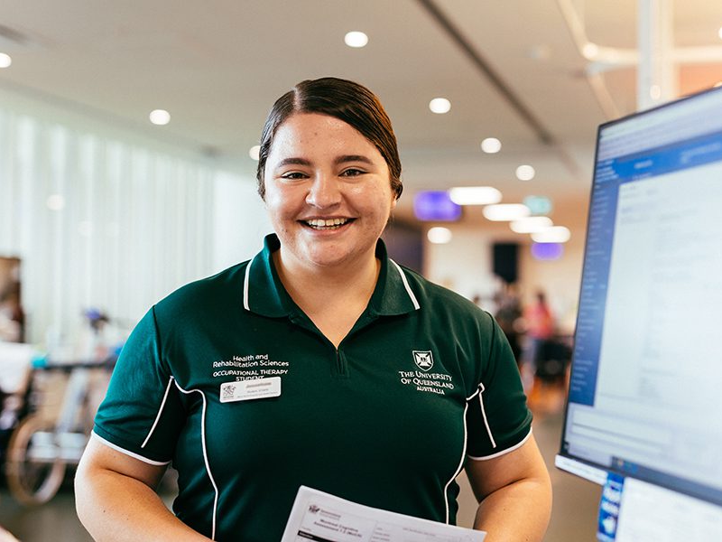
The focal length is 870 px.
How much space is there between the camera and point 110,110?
30.7 ft

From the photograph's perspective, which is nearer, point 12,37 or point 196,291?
point 196,291

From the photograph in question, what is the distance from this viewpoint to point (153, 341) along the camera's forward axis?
4.62 feet

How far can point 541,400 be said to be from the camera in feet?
42.4

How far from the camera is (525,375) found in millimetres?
13319

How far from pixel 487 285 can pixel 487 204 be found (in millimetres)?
9111

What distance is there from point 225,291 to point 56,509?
190 inches

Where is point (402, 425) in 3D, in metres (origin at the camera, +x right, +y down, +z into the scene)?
(0.07, 0.24, 1.37)

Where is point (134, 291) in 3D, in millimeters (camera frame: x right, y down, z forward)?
(-2722, 244, 10484)

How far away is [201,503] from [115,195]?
923 centimetres

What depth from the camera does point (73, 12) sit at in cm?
618

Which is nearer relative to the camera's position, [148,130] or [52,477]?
[52,477]

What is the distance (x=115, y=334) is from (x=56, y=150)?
6.82 ft

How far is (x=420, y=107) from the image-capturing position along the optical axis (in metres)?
8.97

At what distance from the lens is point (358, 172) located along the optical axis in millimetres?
1427

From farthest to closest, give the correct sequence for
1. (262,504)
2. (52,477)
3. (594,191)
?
(52,477) > (262,504) > (594,191)

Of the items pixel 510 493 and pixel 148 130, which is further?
pixel 148 130

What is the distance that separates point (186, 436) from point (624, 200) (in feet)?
2.59

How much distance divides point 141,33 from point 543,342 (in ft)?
30.4

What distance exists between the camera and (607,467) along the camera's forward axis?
986 mm

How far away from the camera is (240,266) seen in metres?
1.58

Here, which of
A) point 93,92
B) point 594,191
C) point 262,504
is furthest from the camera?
point 93,92

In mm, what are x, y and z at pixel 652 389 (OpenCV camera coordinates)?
(311, 127, 923)
